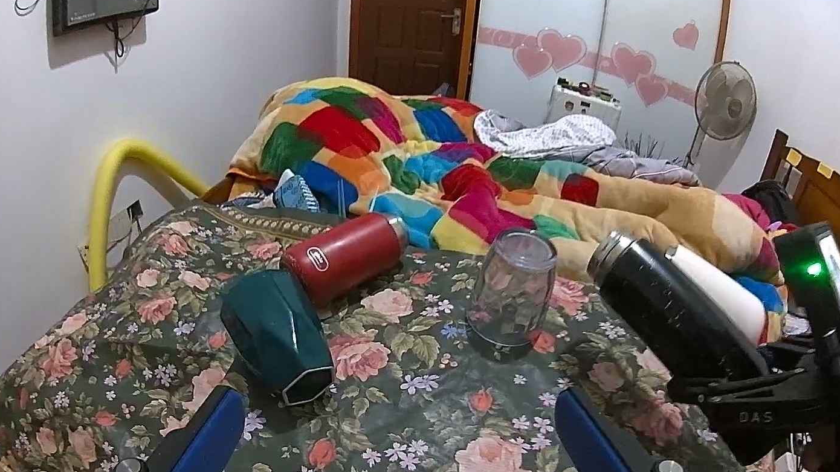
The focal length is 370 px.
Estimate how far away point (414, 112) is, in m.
0.915
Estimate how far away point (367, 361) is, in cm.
29.7
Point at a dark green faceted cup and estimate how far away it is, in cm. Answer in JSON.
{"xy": [278, 336], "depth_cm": 23.8}
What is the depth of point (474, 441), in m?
0.243
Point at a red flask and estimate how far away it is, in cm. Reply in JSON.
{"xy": [344, 264], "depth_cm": 32.3}
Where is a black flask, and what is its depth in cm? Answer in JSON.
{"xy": [659, 306], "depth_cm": 20.9}
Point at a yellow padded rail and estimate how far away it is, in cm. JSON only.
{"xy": [101, 207], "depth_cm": 86.9}
